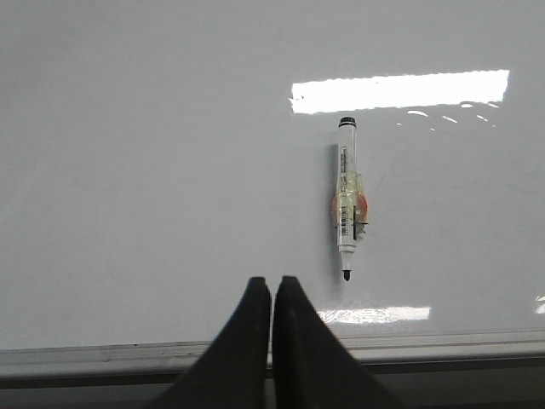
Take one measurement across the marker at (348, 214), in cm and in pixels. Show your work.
Physical size ≈ 13.7 cm
Endpoints: (348, 117), (348, 280)
Apparent size = 280 - 117 = 163 px
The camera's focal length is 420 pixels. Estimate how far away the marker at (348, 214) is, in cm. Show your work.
Depth = focal length · physical size / apparent size = 420 · 13.7 / 163 = 35.3 cm
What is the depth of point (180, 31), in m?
0.414
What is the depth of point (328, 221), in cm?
35.2
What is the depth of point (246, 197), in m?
0.357
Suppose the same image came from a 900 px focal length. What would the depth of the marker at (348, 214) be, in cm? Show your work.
Depth = focal length · physical size / apparent size = 900 · 13.7 / 163 = 75.6 cm
